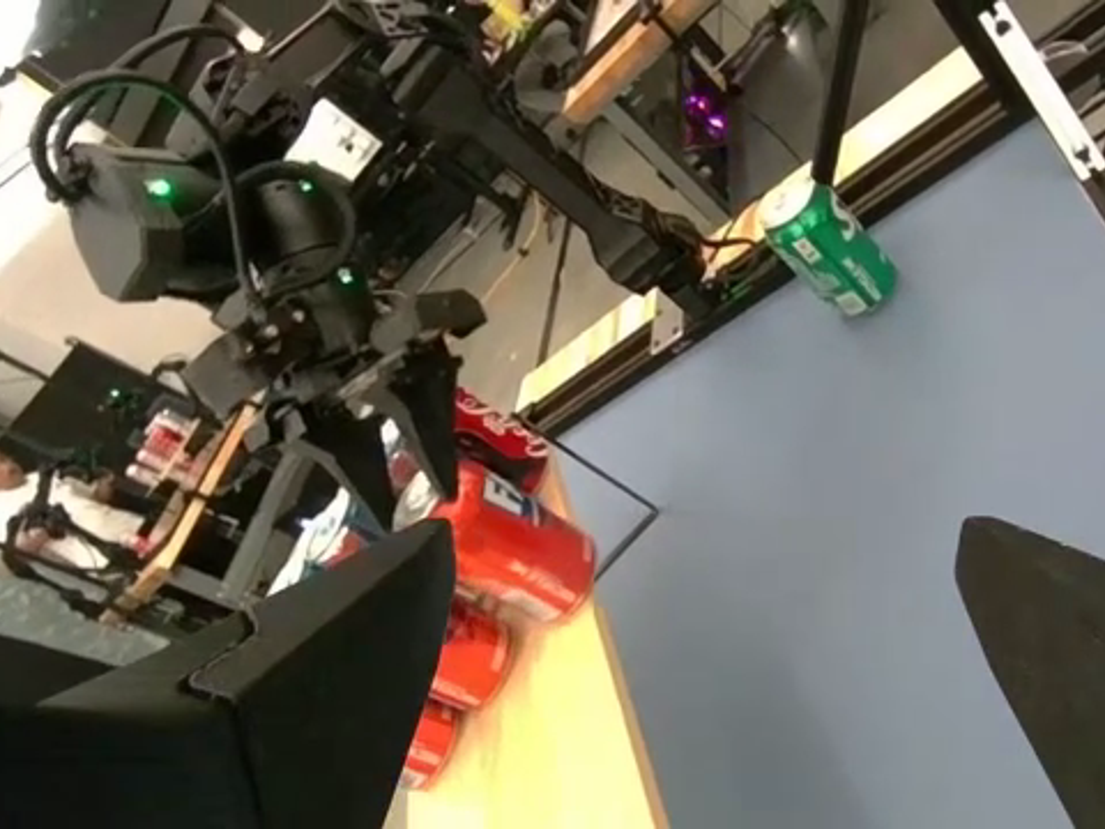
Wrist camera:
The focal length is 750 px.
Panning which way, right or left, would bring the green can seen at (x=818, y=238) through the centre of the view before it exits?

right

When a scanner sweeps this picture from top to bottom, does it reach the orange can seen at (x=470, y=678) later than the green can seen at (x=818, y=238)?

yes

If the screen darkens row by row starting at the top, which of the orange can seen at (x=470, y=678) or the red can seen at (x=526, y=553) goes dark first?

the red can

